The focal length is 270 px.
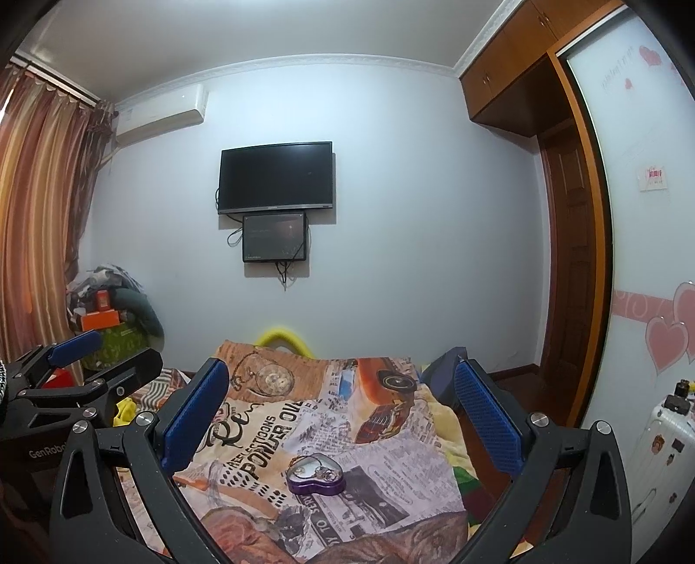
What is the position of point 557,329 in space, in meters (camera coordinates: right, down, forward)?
(1.718, 0.336, 1.574)

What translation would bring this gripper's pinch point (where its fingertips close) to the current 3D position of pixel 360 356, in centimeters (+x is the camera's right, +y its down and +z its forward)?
(14.4, 42.3, 160.1)

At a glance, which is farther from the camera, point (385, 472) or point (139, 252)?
point (139, 252)

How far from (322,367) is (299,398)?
27.8cm

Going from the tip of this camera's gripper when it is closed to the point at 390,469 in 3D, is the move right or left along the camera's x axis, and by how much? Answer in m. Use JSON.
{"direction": "right", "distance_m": 0.099}

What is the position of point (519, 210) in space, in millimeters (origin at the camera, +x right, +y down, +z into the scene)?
(1418, -601, 1693)

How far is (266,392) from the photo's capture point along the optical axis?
0.78 metres

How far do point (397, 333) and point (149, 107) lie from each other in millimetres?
2547

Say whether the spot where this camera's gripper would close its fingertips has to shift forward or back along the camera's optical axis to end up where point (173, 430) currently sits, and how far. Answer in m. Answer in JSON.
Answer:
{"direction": "back", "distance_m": 0.061}

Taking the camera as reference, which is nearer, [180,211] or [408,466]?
[408,466]

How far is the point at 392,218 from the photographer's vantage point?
1.65 metres

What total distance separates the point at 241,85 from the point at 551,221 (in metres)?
2.62

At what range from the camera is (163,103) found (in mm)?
1343

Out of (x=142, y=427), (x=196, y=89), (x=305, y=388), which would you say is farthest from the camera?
(x=196, y=89)

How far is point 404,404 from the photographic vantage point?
0.74 m

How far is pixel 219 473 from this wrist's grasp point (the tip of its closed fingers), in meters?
0.42

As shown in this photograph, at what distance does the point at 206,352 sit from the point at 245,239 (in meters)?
0.83

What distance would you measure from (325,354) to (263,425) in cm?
117.5

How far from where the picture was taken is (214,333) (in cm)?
167.3

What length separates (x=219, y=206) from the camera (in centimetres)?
152.9

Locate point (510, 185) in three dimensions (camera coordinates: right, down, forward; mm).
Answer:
(1339, -787, 1671)

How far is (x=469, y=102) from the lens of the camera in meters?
1.54

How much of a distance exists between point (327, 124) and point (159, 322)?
1816mm

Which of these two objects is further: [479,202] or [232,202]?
[479,202]

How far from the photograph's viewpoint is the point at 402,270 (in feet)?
5.54

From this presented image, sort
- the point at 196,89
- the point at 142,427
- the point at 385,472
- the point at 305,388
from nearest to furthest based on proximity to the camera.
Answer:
the point at 142,427
the point at 385,472
the point at 305,388
the point at 196,89

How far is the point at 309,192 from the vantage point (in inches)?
61.14
